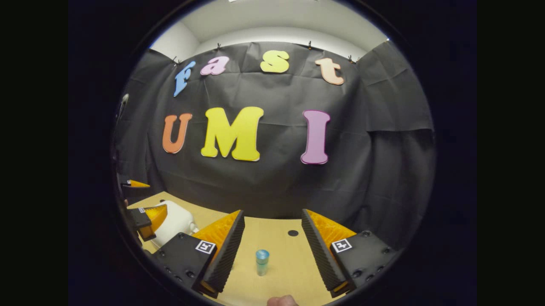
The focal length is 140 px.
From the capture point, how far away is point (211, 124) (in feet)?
2.442

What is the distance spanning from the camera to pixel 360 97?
75.7cm

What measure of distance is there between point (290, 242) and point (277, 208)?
0.268 m

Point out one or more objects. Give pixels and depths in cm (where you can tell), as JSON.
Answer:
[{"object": "pale ceiling", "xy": [276, 21]}, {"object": "bare wooden table", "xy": [281, 259], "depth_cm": 44.0}]

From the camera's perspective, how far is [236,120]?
0.726 meters

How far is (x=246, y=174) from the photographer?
29.46 inches

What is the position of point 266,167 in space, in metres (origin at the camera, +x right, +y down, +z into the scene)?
(-0.016, 0.008, 0.734)

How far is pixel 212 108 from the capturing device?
29.15 inches

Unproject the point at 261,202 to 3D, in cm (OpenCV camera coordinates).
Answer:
(-4.8, 23.8, 79.2)

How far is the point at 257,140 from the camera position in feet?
2.384

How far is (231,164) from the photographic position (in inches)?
29.62

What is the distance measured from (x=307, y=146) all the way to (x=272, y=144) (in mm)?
186

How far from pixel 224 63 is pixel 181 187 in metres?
1.050

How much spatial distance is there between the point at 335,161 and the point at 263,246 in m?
0.659

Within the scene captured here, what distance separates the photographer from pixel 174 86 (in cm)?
74.1
